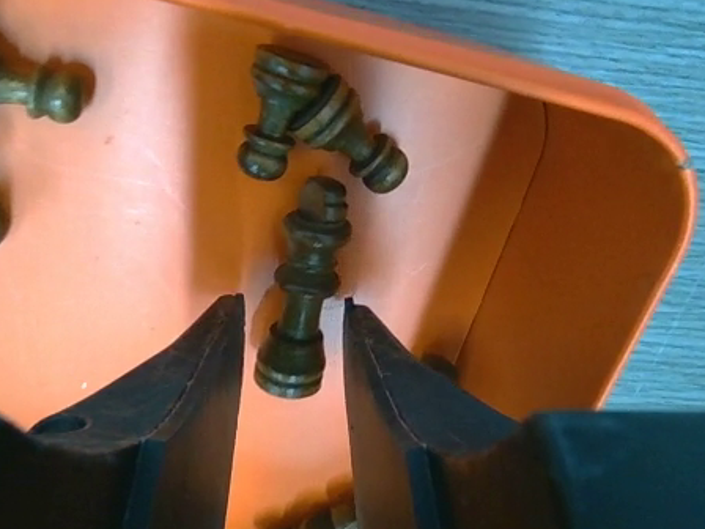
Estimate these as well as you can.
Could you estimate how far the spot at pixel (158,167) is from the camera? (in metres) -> Approximately 0.139 metres.
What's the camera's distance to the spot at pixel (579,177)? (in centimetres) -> It's 13.2 centimetres away.
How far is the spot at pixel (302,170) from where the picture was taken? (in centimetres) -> Around 14.4 centimetres.
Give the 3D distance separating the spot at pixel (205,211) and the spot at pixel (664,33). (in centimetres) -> About 11.5 centimetres apart.
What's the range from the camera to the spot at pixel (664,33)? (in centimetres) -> It's 14.6 centimetres away.
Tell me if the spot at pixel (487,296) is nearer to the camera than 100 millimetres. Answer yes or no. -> No.
